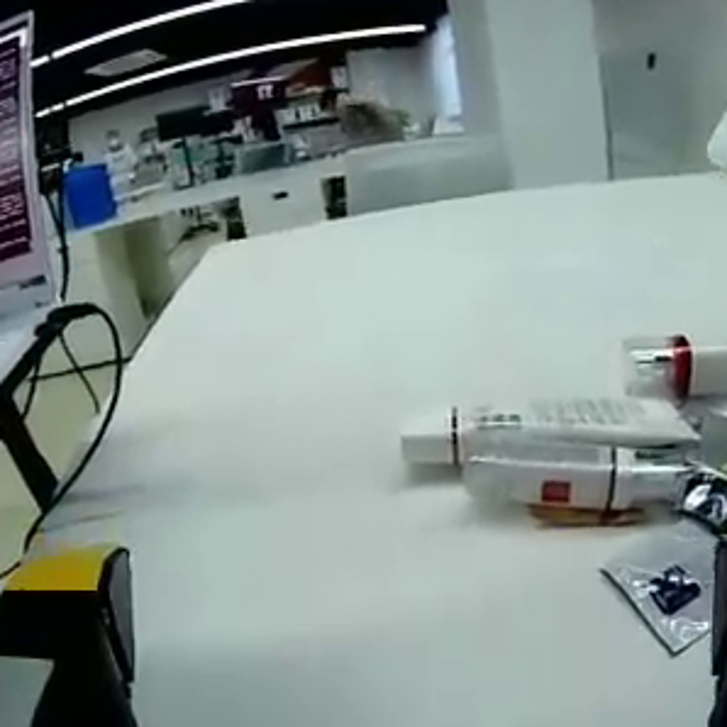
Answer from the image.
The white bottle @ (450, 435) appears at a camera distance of 12.0 in.
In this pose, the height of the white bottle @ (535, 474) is 1.3 in.
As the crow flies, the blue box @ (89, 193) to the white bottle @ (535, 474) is 111.5 in.
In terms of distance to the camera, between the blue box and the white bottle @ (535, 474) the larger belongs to the blue box.
